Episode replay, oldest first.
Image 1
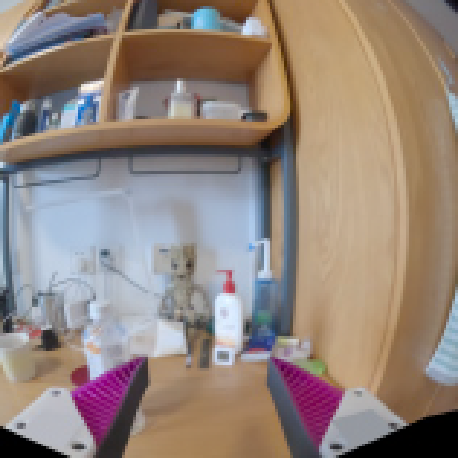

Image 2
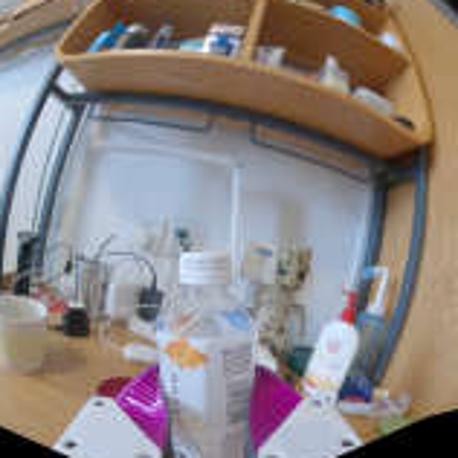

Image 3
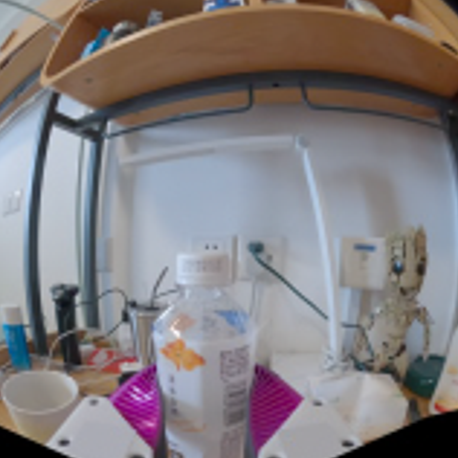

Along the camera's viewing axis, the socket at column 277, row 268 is 0.45 m out.
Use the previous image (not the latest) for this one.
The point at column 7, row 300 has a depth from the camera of 0.24 m.
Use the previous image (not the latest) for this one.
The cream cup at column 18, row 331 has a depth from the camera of 0.20 m.
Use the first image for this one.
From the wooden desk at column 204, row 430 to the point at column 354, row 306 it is 0.33 m.
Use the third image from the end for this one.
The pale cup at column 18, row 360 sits 0.33 m from the camera.
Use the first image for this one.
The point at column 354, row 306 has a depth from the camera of 0.39 m.
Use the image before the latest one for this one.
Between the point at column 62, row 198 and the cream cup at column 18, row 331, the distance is 0.47 m.
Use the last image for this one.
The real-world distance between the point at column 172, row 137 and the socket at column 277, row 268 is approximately 0.35 m.
